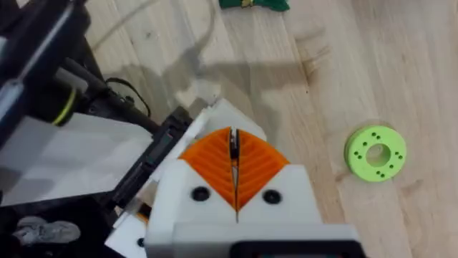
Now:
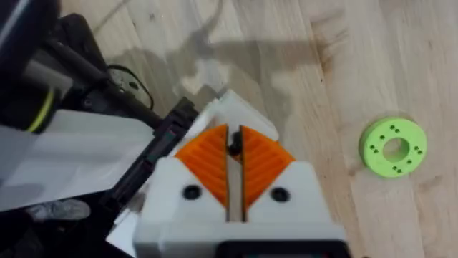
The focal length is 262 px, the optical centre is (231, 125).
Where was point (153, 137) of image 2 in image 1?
[152, 140]
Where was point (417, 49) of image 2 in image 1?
[392, 63]
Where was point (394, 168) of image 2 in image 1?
[378, 173]
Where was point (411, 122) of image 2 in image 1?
[391, 129]
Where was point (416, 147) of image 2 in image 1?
[396, 153]
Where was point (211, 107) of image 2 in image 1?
[205, 113]
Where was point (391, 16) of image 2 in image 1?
[367, 33]
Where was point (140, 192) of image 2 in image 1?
[138, 195]
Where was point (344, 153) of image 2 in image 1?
[331, 159]
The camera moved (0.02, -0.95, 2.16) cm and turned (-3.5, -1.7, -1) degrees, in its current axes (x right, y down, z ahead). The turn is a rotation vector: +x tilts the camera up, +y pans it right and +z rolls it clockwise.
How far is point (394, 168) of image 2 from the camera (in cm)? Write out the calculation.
Same point in image 1: (378, 173)
Lens distortion: small
Corrected for the turn = (378, 173) rotated by (3.5, 1.7, 1) degrees = (386, 160)
Shift in x = 386 − 394 = -8 px, too small to triangulate
Depth ≈ 38.4 cm
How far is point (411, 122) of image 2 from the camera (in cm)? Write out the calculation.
Same point in image 1: (391, 129)
Lens distortion: small
Corrected for the turn = (391, 129) rotated by (3.5, 1.7, 1) degrees = (402, 116)
Shift in x = 402 − 411 = -9 px, too small to triangulate
Depth ≈ 36.6 cm
